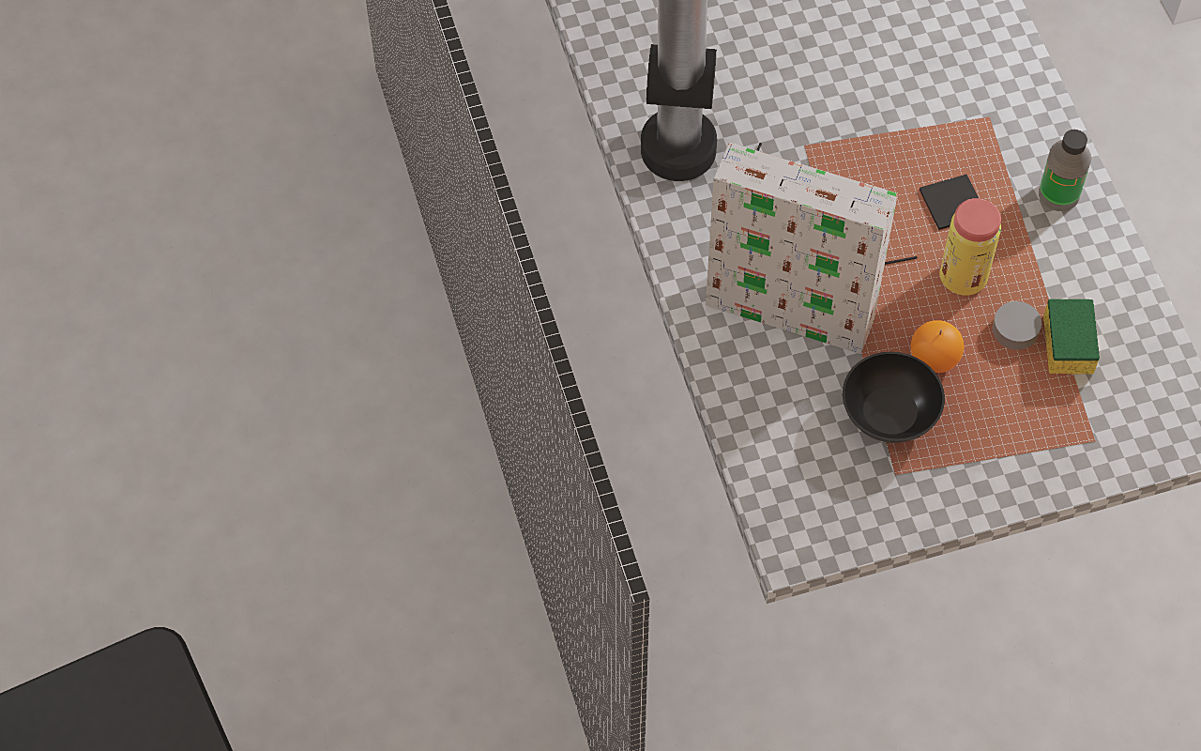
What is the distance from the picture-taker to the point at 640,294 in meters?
3.969

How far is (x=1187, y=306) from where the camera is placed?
155.58 inches

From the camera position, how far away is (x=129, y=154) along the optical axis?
4.118 metres

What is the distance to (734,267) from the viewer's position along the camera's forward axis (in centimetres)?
284.4

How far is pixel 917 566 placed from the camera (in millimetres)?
3715

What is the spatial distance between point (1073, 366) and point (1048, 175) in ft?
0.859

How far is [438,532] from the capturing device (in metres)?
3.748

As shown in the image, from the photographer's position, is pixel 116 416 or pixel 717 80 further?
pixel 116 416

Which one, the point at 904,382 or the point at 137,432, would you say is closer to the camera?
the point at 904,382

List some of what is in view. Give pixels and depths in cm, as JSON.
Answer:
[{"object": "box", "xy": [797, 247], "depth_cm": 275.7}, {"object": "sponge", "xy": [1071, 336], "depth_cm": 287.3}]

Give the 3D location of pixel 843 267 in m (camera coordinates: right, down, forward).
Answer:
(0.287, -0.128, 2.756)

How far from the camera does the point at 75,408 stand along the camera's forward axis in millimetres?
3864

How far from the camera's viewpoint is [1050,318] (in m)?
2.887

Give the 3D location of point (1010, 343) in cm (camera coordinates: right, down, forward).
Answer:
(51.0, -4.0, 289.9)

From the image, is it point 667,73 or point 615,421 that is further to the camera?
point 615,421

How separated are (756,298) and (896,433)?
0.239 m

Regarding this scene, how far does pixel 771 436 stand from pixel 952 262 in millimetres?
316

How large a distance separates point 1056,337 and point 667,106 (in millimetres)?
563
